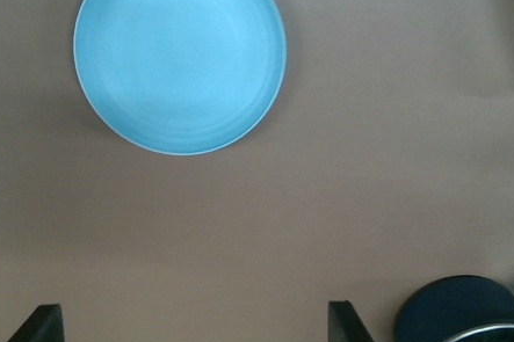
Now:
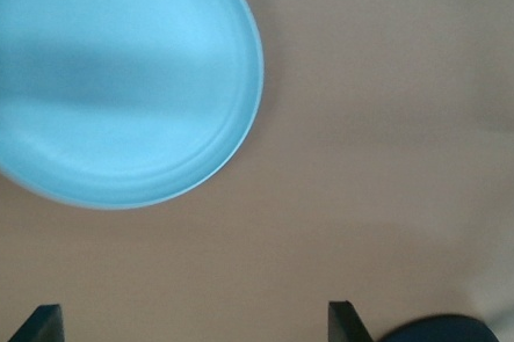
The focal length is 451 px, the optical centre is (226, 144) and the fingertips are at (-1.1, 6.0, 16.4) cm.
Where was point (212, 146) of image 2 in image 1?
[251, 108]
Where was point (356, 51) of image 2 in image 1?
[356, 34]
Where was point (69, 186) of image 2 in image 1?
[151, 139]
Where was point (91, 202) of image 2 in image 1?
[166, 151]
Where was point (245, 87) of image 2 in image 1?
[274, 62]
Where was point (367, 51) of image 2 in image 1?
[364, 34]
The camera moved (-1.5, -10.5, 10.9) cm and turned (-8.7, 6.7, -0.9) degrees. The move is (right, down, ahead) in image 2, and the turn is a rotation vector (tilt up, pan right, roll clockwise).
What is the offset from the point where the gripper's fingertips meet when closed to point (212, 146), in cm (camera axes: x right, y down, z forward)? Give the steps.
In image 1: (251, 108)
Lens distortion: small
Without the rotation = (251, 108) rotated by (8.7, -6.7, 0.9) degrees = (199, 38)
Shift in y = 38 - 146 = -108 px
Pixels from centre = 38 - 144 = -106 px
Depth = (focal length * move down - pixels from centre * move ahead) / shift = (451 * (-10.5) - (-106) * 10.9) / (-108) = (-4735.5 - (-1155.4)) / (-108) = -3580.1 / (-108) = 33.1 cm
Right of the camera = (x - centre x) * depth / focal length = (212 - 226) * 33.1 / 451 = -1.0 cm
Down from the camera = (y - centre y) * depth / focal length = (146 - 144) * 33.1 / 451 = 0.1 cm
Offset = (right, down, depth) - fingertips = (-1.0, 0.1, 33.1) - (-1.1, 6.0, 16.4) = (0.1, -5.9, 16.7) cm
Between the fingers? no
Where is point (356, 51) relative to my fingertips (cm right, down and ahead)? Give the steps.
In image 1: (356, 34)
Lens distortion: small
Without the rotation = (356, 34) rotated by (8.7, -6.7, 0.9) degrees = (308, -36)
Shift in y = -36 - 51 = -87 px
Pixels from centre = -36 - 144 = -180 px
Depth = (focal length * move down - pixels from centre * move ahead) / shift = (451 * (-10.5) - (-180) * 10.9) / (-87) = (-4735.5 - (-1962)) / (-87) = -2773.5 / (-87) = 31.9 cm
Right of the camera = (x - centre x) * depth / focal length = (356 - 226) * 31.9 / 451 = 9.2 cm
Down from the camera = (y - centre y) * depth / focal length = (51 - 144) * 31.9 / 451 = -6.6 cm
Offset = (right, down, depth) - fingertips = (9.2, -6.6, 31.9) - (-1.1, 6.0, 16.4) = (10.3, -12.6, 15.5) cm
Between the fingers? no
